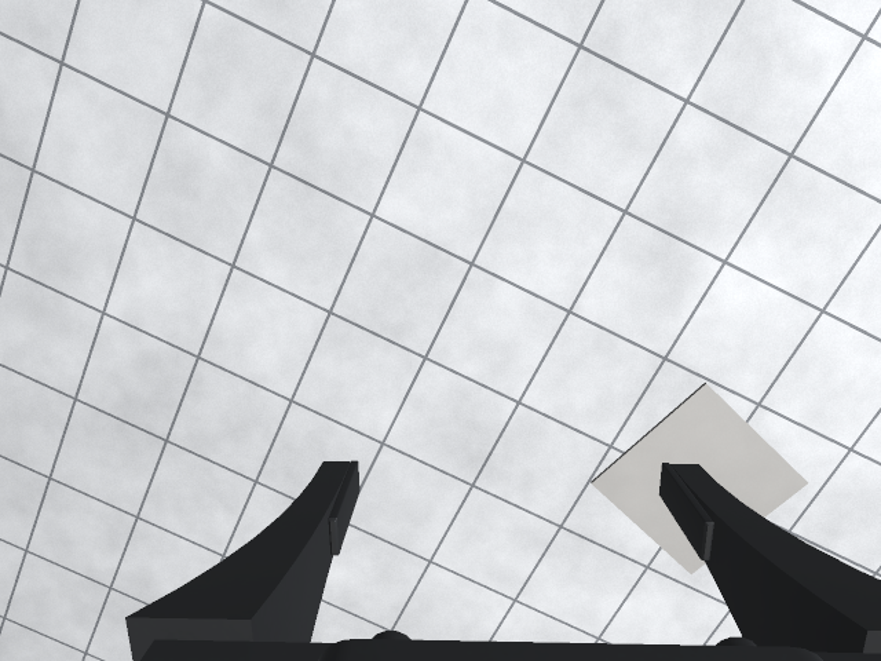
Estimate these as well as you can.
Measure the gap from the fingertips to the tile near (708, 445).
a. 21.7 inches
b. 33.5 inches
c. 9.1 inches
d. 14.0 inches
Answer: c
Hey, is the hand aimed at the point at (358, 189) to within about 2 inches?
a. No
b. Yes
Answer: a
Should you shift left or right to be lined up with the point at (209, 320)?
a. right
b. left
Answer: b
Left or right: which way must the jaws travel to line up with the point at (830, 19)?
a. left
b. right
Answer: b
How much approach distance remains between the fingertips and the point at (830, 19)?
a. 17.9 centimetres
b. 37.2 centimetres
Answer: a
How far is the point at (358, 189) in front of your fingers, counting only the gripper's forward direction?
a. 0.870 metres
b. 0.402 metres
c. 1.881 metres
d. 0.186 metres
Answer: d
